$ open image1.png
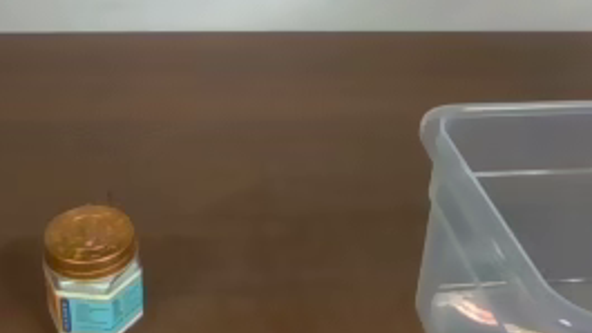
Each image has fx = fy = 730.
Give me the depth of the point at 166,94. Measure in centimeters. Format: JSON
{"value_cm": 51.8}
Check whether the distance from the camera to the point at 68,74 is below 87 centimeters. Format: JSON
{"value": true}
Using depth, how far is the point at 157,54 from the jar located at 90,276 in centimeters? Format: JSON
{"value_cm": 31.3}
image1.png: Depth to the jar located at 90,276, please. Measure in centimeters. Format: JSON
{"value_cm": 29.5}
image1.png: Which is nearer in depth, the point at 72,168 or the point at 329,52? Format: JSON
{"value": "point at 72,168"}
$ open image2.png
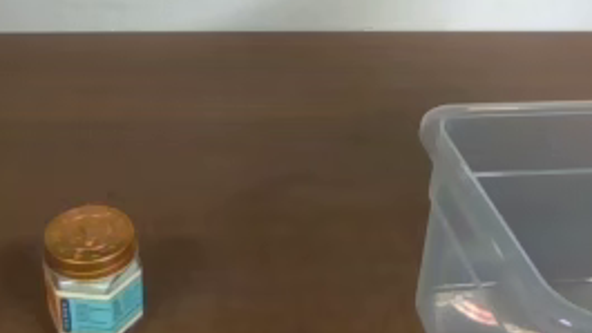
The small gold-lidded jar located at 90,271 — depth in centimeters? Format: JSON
{"value_cm": 29.4}
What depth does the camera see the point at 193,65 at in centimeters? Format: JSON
{"value_cm": 56.5}
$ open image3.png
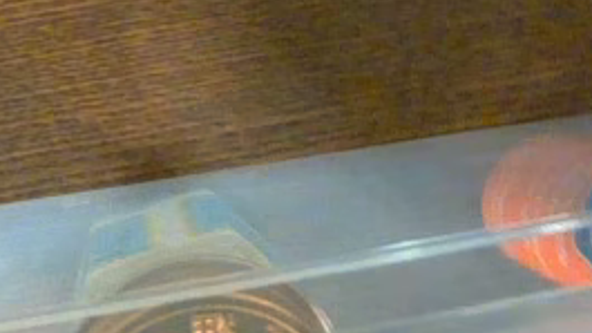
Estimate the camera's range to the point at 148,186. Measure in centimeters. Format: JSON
{"value_cm": 14.2}
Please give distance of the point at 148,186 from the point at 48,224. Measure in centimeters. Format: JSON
{"value_cm": 2.1}
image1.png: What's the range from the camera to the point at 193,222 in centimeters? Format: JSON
{"value_cm": 39.7}
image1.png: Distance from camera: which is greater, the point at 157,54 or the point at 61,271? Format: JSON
{"value": "point at 157,54"}
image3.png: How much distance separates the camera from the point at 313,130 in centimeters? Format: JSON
{"value_cm": 14.9}
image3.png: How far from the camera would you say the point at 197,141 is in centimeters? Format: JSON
{"value_cm": 14.3}
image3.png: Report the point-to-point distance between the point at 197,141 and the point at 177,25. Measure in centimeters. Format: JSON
{"value_cm": 2.3}
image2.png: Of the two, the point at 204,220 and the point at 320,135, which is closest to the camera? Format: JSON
{"value": "point at 204,220"}
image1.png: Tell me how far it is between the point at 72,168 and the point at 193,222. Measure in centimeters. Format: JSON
{"value_cm": 9.1}
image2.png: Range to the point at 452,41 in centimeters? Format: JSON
{"value_cm": 63.7}
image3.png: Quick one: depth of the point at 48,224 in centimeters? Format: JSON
{"value_cm": 13.6}
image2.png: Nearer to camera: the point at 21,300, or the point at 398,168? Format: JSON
{"value": "point at 21,300"}
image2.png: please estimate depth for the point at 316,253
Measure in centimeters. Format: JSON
{"value_cm": 38.5}
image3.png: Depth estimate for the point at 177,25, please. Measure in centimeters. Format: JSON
{"value_cm": 13.8}
